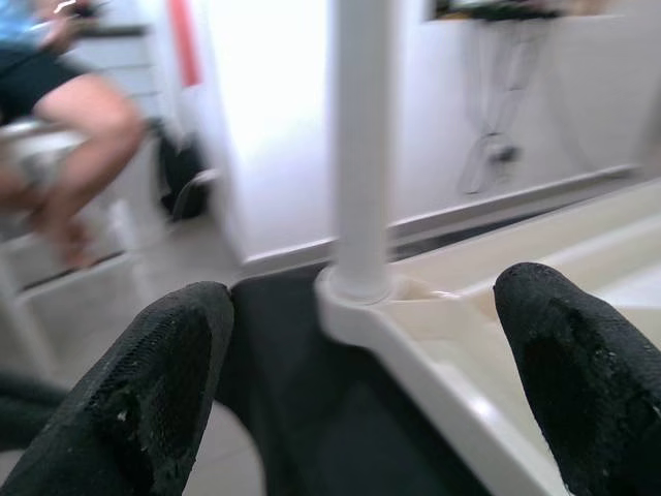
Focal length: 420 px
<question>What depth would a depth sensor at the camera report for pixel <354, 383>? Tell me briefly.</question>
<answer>In this image, the depth of pixel <354, 383> is roughly 26.5 centimetres.</answer>
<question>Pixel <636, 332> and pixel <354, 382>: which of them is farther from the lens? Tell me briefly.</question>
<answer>When pixel <636, 332> and pixel <354, 382> are compared by camera distance, the farther is pixel <354, 382>.</answer>
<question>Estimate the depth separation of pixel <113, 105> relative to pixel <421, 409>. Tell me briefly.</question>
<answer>Relative to pixel <421, 409>, pixel <113, 105> is further back by 84.9 centimetres.</answer>
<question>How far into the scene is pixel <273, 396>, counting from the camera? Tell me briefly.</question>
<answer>From the lens, pixel <273, 396> is about 26.1 centimetres away.</answer>
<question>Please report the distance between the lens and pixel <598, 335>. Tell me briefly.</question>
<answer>From the viewpoint of this photo, pixel <598, 335> is 6.6 centimetres away.</answer>
